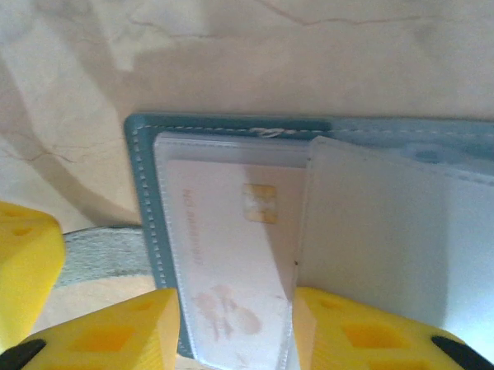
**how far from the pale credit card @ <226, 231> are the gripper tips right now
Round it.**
around 2 centimeters

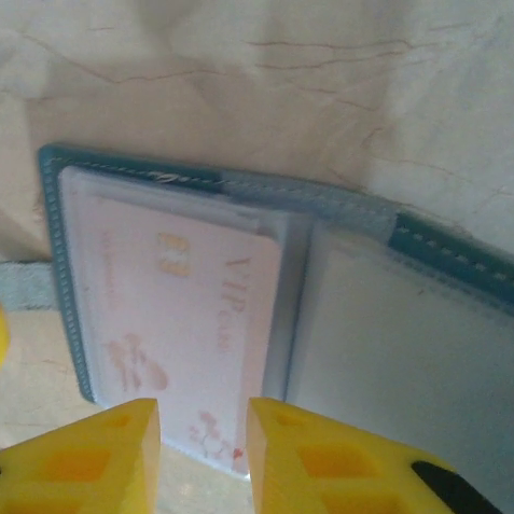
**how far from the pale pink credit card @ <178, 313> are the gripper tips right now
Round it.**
around 3 centimeters

